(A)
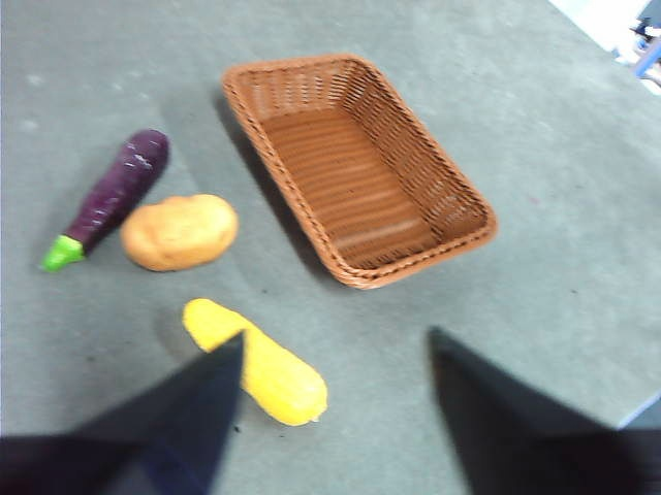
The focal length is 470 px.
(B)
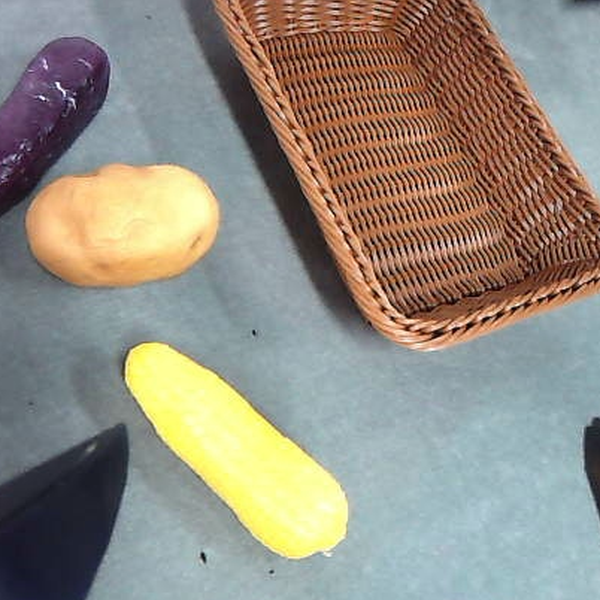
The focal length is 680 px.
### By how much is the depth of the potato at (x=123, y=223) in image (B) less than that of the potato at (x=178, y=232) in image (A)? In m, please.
0.051 m.

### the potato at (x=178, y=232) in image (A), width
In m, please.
About 0.061 m.

